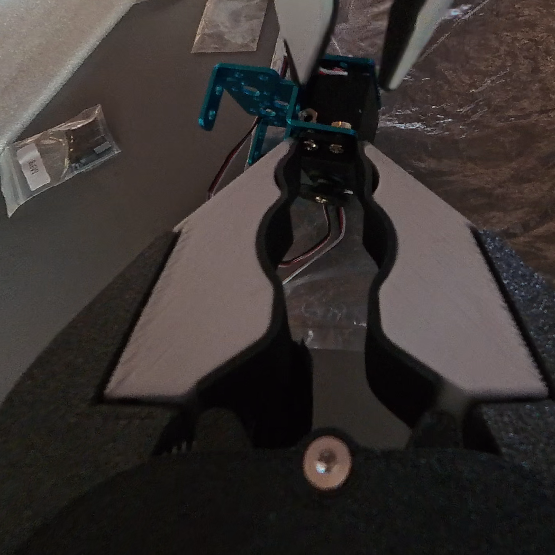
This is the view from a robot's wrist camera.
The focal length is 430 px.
Looking at the surface at [403, 345] and the surface at [130, 155], the one further back is the surface at [130, 155].
From the lens, the surface at [411, 247] is about 0.088 m away.
Between the surface at [178, 193] and the surface at [476, 187], the nearer to the camera turns out to be the surface at [476, 187].
The depth of the surface at [42, 257] is 0.218 m.
